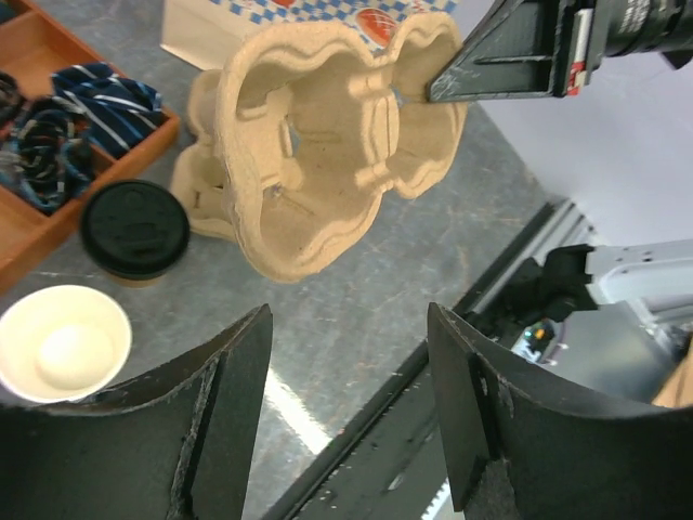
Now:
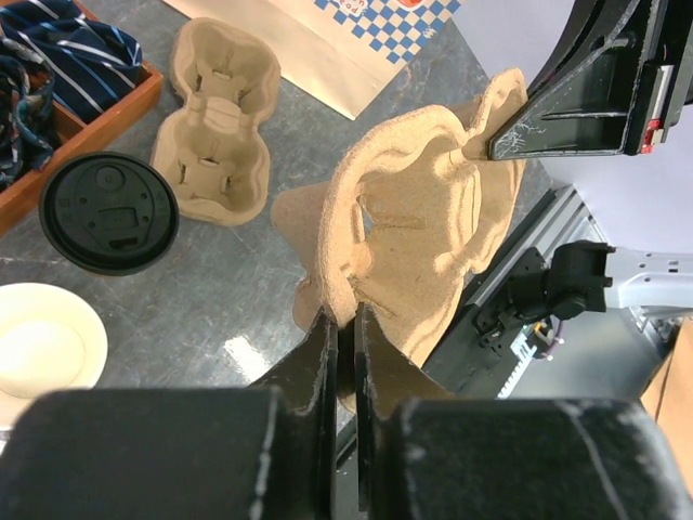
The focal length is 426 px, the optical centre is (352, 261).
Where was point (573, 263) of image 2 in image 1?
[561, 266]
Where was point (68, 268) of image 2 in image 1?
[101, 281]
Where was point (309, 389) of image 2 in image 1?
on the gripper
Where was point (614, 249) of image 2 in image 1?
[594, 248]
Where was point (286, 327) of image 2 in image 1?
[290, 332]
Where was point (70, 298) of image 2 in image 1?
[102, 298]
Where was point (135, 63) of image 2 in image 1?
[155, 109]
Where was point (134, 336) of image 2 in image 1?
[156, 338]
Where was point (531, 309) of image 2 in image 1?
[528, 314]
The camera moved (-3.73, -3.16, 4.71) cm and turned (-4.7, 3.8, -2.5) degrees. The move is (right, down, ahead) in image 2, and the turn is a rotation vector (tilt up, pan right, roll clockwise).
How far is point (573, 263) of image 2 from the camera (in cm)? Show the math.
In image 1: (561, 266)
Lens distortion: small
Without the rotation = (561, 266) rotated by (4.7, -3.8, 2.5) degrees = (528, 240)
Shift in x = 528 − 573 = -45 px
Pixels from centre = 528 − 352 = 176 px
Depth = (focal length × move right − pixels from centre × move ahead) ÷ shift = (426 × (-3.73) − 176 × 4.71) ÷ (-45) = (-1588.98 − 828.96) ÷ (-45) = -2417.94 ÷ (-45) = 53.7 cm
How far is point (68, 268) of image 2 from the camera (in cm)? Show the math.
In image 1: (101, 281)
Lens distortion: small
Without the rotation = (101, 281) rotated by (4.7, -3.8, 2.5) degrees = (61, 234)
Shift in y = 234 − 268 = -34 px
Pixels from centre = 234 − 261 = -27 px
Depth = (focal length × move down − pixels from centre × move ahead) ÷ shift = (426 × (-3.16) − (-27) × 4.71) ÷ (-34) = (-1346.16 − (-127.17)) ÷ (-34) = -1218.99 ÷ (-34) = 35.9 cm
